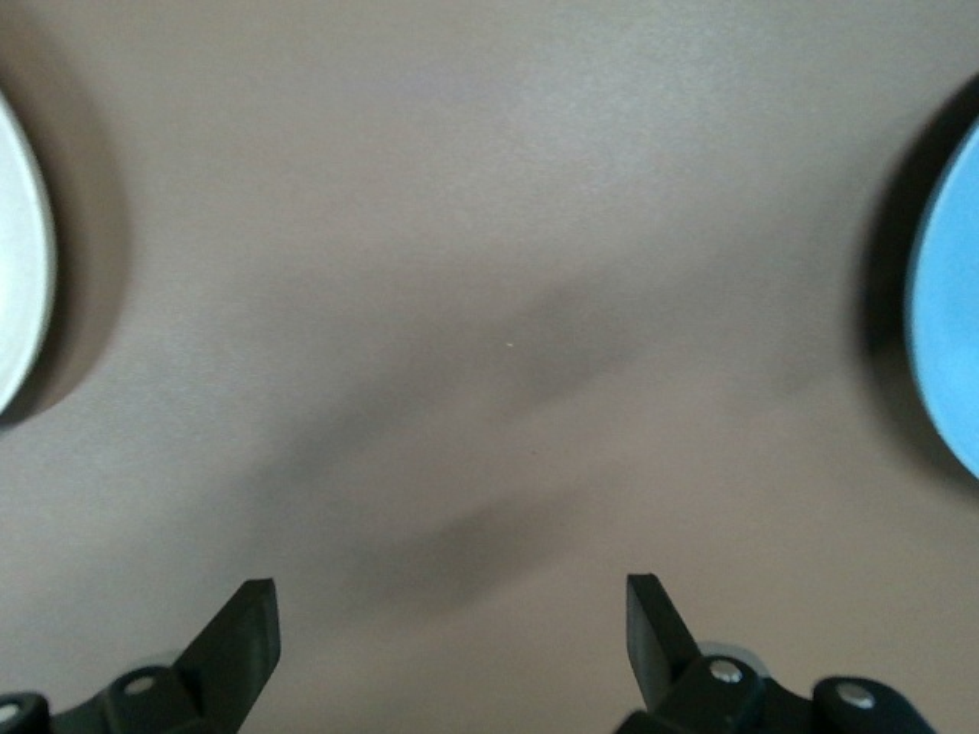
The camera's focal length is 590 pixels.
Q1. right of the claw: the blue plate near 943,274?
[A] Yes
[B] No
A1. A

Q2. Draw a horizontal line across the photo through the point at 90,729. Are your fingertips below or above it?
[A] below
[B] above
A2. B

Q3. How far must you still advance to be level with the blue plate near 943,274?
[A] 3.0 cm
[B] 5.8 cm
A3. B

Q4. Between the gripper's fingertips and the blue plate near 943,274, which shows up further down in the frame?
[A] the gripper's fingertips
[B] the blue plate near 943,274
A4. A

